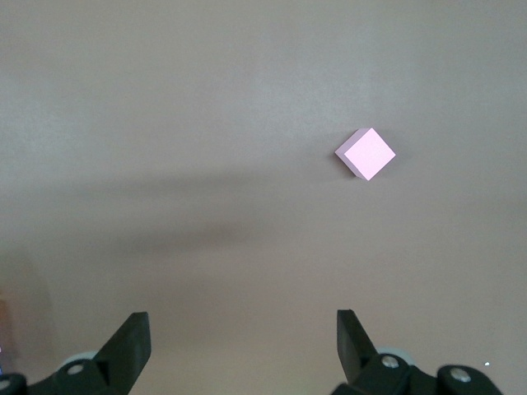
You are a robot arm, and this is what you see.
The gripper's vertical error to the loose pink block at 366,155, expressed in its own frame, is 0.089 metres up.
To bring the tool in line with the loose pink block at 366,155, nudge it right.
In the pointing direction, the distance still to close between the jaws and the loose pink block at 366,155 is 0.348 metres.
